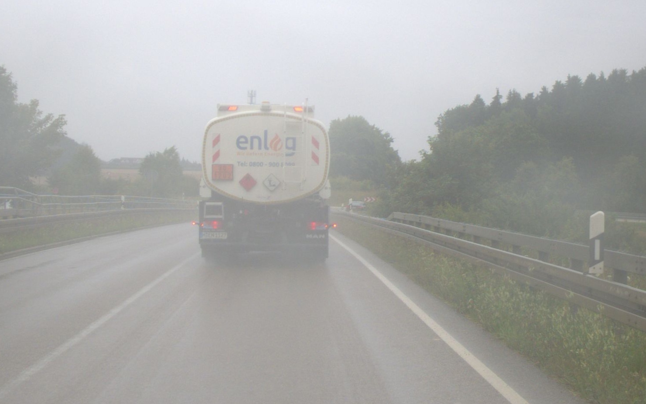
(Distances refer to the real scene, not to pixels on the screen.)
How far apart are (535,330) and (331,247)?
1319cm

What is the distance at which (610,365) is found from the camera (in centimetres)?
1036

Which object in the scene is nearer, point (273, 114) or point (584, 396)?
point (584, 396)

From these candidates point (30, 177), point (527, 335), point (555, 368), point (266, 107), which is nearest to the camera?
point (555, 368)

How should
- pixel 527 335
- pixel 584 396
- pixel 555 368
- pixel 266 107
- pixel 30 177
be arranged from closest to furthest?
pixel 584 396 < pixel 555 368 < pixel 527 335 < pixel 266 107 < pixel 30 177

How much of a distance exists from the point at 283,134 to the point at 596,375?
54.8 ft

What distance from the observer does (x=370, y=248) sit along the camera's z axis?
27369 mm

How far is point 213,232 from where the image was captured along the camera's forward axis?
88.9 ft

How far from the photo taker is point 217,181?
2727 centimetres

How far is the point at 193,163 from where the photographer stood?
27.3 metres

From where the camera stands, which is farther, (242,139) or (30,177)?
(30,177)

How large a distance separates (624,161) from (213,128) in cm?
1473

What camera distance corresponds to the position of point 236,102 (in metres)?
27.4

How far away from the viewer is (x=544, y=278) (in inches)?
589

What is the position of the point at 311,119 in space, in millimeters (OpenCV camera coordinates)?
(-210, -1491, 27370)

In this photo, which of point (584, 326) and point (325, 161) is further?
point (325, 161)

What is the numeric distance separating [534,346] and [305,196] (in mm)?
14341

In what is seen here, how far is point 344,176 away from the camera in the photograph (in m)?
27.5

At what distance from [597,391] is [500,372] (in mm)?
1543

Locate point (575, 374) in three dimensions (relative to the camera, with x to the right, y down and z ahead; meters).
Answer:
(1.96, 1.33, 11.64)

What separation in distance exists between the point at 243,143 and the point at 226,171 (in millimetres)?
601

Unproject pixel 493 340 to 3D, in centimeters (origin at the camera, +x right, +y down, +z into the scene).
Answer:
(167, 134, 1461)

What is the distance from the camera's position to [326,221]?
88.4ft
